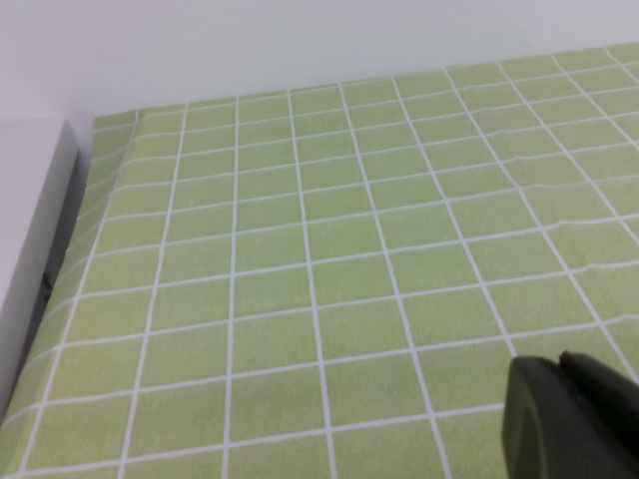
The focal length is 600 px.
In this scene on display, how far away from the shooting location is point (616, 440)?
82mm

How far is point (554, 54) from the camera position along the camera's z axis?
0.588 m

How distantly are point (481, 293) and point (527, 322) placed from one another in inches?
1.29

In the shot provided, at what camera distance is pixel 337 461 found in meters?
0.291

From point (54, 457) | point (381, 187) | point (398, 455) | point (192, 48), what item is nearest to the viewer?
point (398, 455)

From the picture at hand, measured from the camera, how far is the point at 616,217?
399mm

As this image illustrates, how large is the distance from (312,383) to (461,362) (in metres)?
0.082

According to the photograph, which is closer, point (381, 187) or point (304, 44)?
point (381, 187)

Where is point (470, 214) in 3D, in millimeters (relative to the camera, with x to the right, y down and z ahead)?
(108, -23, 423)

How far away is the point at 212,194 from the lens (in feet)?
1.598

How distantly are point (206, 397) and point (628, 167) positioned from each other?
0.335 metres

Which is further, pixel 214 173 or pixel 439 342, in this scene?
pixel 214 173

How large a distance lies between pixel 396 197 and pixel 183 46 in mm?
267

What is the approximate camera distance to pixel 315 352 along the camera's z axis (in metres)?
0.345

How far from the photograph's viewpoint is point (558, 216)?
408mm

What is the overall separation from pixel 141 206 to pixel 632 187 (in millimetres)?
366

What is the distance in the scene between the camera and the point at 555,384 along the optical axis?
0.317 ft

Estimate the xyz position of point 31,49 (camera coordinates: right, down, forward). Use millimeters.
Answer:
(-263, -184, 563)

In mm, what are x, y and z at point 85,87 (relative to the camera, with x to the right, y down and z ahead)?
(-224, -156, 590)

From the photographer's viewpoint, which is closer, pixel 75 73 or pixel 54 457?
pixel 54 457

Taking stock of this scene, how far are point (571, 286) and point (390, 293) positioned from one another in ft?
0.345

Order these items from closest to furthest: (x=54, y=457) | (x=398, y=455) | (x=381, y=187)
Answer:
(x=398, y=455), (x=54, y=457), (x=381, y=187)

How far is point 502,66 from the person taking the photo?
1.924 feet
